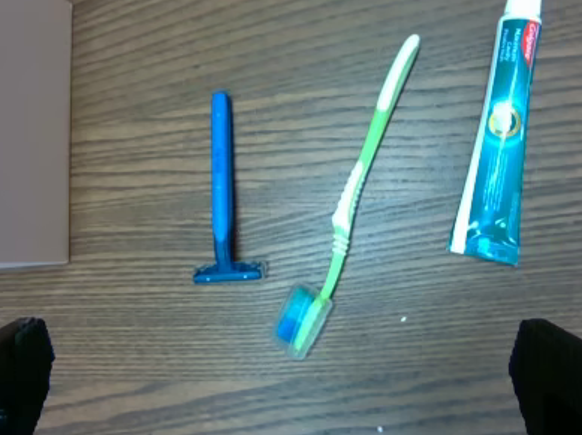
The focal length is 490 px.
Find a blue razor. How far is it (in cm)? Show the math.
Position in the image: (229, 271)
Endpoints: (227, 96), (227, 281)
Span in the image = 281 - 96 = 185 px
Actual span ~ 11.0 cm
Depth = focal length * actual span / span in the image = 490 * 11.0 / 185 = 29.1 cm
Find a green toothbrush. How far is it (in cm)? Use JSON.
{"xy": [305, 311], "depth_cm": 25.7}
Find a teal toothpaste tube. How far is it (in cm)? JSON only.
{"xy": [485, 232], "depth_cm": 24.3}
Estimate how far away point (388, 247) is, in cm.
26.5
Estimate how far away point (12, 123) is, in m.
0.277
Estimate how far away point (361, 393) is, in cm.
25.4
